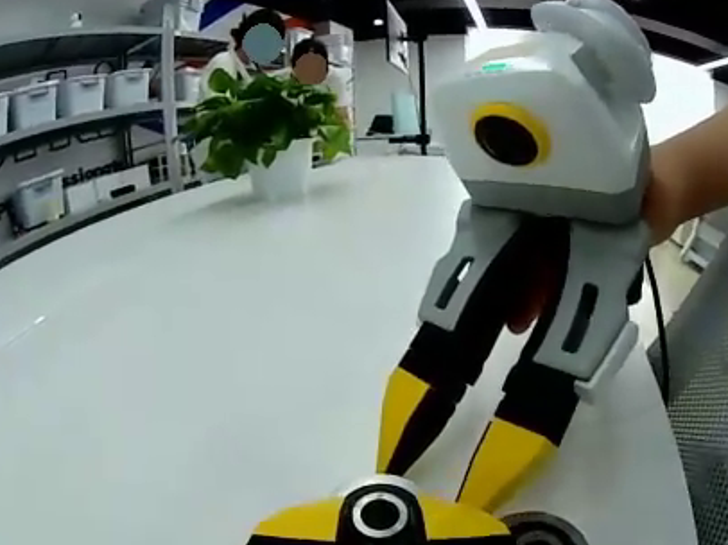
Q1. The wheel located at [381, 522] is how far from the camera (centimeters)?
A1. 11.2

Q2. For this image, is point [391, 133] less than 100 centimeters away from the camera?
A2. nope

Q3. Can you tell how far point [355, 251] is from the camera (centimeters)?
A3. 43.4

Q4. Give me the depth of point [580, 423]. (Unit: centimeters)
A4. 16.4

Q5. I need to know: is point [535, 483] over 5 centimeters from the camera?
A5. yep

